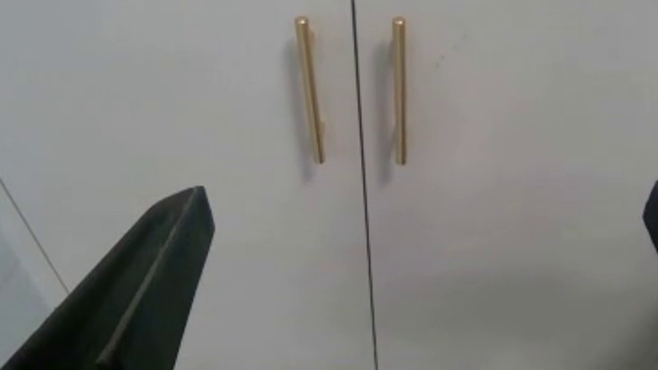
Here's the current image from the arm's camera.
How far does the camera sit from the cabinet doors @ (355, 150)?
The camera is 24.8 inches from the cabinet doors @ (355, 150).

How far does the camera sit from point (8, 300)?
The camera is 30.5 inches from point (8, 300).

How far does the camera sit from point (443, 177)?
The camera is 25.3 inches from point (443, 177).

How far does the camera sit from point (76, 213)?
The camera is 28.5 inches from point (76, 213).

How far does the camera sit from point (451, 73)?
The camera is 21.9 inches from point (451, 73).

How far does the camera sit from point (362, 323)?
The camera is 32.6 inches from point (362, 323).

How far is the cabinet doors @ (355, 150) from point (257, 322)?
Approximately 13.4 inches.

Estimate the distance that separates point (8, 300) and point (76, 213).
Straight line: 6.4 inches.

